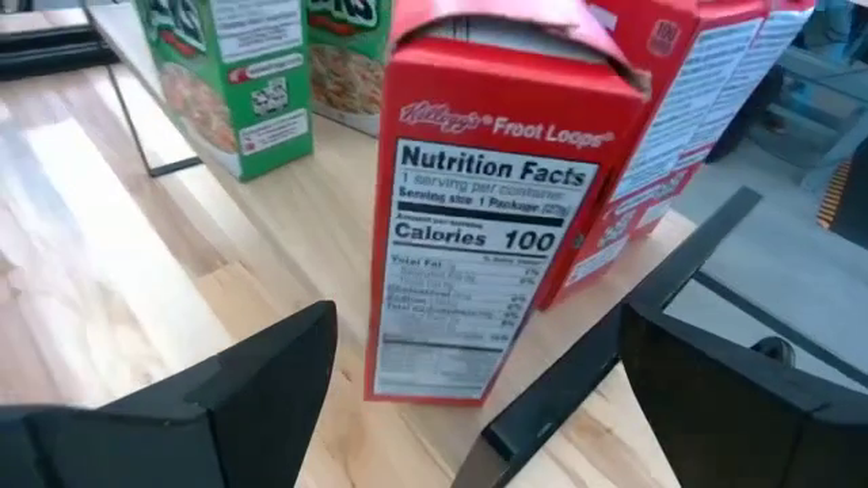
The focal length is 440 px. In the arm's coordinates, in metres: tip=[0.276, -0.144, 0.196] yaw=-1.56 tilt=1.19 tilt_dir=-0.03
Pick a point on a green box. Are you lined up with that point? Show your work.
Green box: pixel (347, 22)
Going straight down, the gripper lands at: (482, 321)
Error right in the picture ≈ -0.060 m
Error up in the picture ≈ 0.171 m
Picture right, in the arm's axes = (cos(yaw), sin(yaw)) = (cos(-1.56), sin(-1.56)) = (0.011, -1.000)
Picture up, in the arm's axes = (-sin(yaw), cos(yaw)) = (1.000, 0.011)
Move = error right * picture right + error up * picture up = -0.060 * (0.011, -1.000) + 0.171 * (1.000, 0.011) = (0.170, 0.062) m
New position = tip + move = (0.276, -0.144) + (0.170, 0.062) = (0.446, -0.082) m
Length of the move = sqrt(0.170^2 + 0.062^2) = 0.181 m
Lined up (within 0.02 m)? 0.181 >= 0.02, so no
